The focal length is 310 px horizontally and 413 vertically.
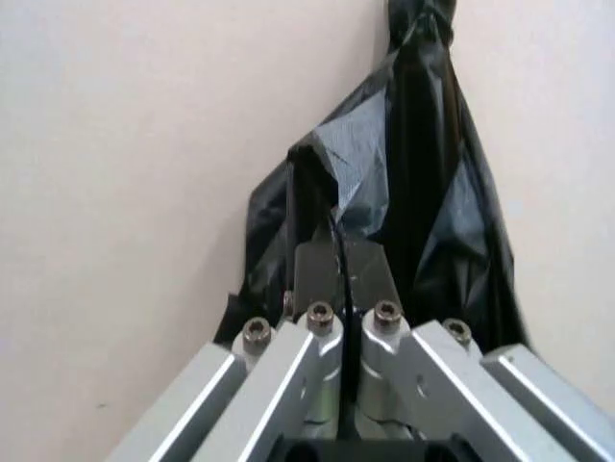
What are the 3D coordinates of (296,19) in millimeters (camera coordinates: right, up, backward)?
(-8, 136, -264)

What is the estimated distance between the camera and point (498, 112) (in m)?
0.364

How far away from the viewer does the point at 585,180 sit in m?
0.439

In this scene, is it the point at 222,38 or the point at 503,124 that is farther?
the point at 503,124

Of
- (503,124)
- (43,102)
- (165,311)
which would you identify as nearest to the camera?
(43,102)

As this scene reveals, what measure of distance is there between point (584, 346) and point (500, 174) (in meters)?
0.316

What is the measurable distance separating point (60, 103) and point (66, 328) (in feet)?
0.438

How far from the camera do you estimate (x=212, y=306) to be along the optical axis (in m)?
0.290

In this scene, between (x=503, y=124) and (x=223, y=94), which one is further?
(x=503, y=124)

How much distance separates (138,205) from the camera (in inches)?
9.94

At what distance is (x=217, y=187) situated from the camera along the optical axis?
0.270 metres

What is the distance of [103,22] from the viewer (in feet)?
0.725

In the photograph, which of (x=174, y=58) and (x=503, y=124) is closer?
(x=174, y=58)

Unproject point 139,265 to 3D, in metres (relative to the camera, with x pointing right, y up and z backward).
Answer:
(-0.140, -0.020, -0.262)

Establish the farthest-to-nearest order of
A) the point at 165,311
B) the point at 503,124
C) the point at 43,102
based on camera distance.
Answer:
the point at 503,124 > the point at 165,311 > the point at 43,102

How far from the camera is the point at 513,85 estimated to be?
0.364 meters

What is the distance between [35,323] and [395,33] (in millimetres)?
354

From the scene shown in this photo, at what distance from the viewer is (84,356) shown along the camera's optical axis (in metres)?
0.262

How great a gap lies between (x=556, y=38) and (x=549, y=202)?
155 mm

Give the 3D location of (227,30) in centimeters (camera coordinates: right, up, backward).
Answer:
(-6.3, 12.1, -24.8)

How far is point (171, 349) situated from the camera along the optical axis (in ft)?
0.936

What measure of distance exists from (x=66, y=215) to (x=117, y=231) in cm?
3.5
